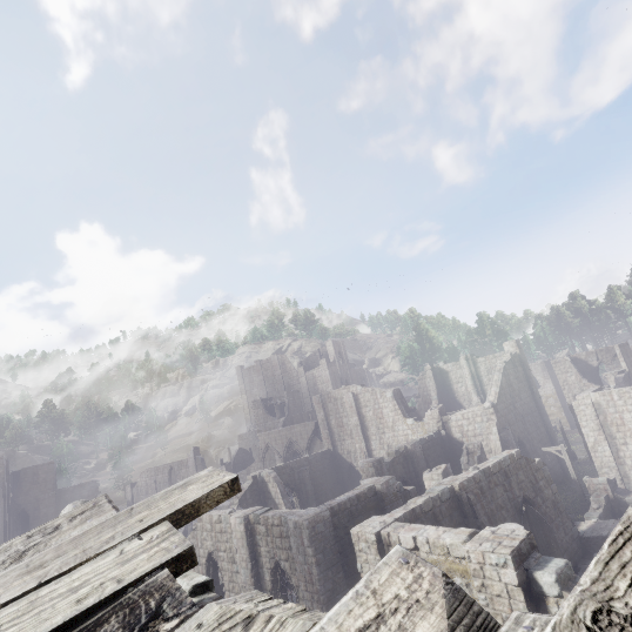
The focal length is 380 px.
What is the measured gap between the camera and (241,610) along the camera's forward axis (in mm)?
1828

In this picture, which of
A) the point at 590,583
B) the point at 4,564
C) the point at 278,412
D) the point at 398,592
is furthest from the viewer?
the point at 278,412

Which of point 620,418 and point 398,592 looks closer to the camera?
point 398,592

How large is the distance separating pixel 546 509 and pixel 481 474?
5429 mm

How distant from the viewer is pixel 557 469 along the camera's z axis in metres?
33.5

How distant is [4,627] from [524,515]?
2068cm

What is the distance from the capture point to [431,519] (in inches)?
565

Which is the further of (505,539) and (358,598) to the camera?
(505,539)

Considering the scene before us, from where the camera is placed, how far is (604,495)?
22954mm

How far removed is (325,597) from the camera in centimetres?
1460

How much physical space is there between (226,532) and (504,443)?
2101 cm

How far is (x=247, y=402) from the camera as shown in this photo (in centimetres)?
7606

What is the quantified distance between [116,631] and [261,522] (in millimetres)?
18151

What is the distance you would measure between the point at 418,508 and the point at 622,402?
67.9ft

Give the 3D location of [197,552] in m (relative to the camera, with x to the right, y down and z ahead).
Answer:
(-7.04, 14.29, 22.84)

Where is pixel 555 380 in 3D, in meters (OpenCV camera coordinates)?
(37.94, 10.44, 59.08)

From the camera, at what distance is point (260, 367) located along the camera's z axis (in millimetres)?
75475

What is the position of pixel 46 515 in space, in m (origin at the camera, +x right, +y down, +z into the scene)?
(-41.21, 30.77, 58.69)

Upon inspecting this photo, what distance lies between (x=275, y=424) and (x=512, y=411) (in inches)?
1536

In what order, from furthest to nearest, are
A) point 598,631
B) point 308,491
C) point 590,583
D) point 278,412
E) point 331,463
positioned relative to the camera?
point 278,412 > point 331,463 > point 308,491 > point 590,583 > point 598,631

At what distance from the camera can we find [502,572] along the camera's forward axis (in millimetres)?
8997

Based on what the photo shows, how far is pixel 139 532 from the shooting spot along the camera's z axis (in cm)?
287

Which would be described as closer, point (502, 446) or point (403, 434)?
point (502, 446)
